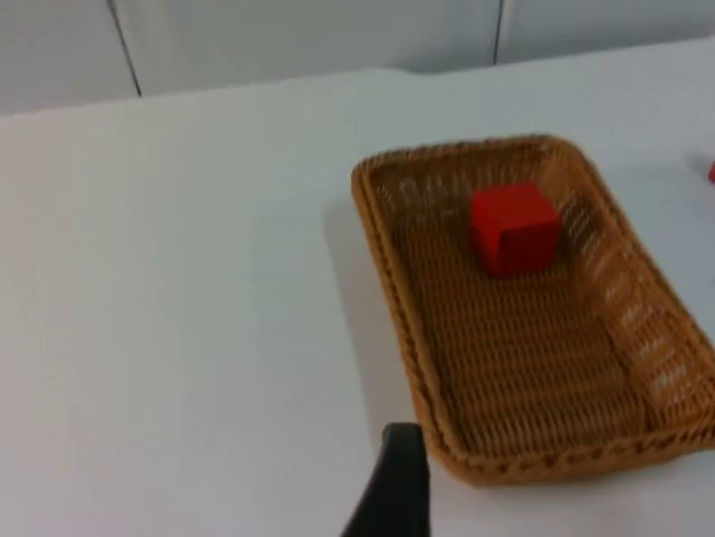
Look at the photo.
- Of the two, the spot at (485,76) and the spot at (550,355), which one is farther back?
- The spot at (485,76).
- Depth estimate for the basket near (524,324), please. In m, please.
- 0.494 metres.
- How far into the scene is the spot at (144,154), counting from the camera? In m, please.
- 0.670 metres.
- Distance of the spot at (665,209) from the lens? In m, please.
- 0.597 metres.
